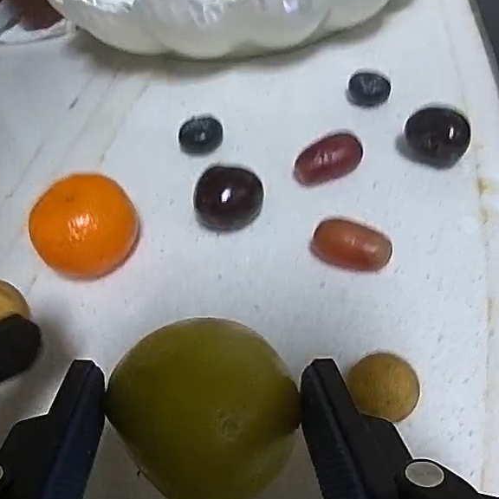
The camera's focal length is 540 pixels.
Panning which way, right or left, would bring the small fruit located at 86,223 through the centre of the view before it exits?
left
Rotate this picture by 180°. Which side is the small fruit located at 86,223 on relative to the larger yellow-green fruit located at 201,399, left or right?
right
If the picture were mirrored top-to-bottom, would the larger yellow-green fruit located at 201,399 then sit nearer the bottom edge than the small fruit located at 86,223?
no
